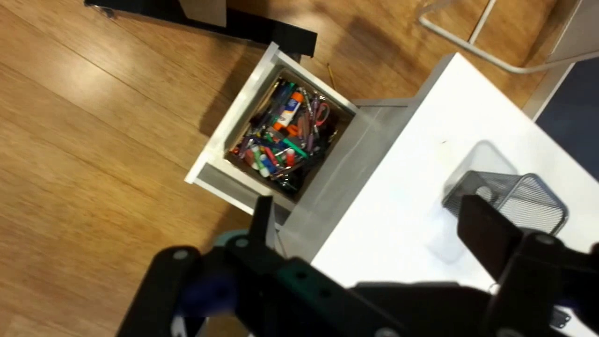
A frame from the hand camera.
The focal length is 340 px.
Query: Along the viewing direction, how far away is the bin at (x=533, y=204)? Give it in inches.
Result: about 18.5 in
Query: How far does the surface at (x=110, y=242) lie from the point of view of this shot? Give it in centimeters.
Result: about 115.4 cm
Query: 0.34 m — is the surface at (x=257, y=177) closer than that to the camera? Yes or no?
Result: no
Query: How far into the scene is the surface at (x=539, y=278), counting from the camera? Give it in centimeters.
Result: about 8.9 cm
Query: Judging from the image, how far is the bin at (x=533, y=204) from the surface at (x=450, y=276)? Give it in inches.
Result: about 6.5 in
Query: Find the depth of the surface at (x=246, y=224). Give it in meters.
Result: about 1.247 m
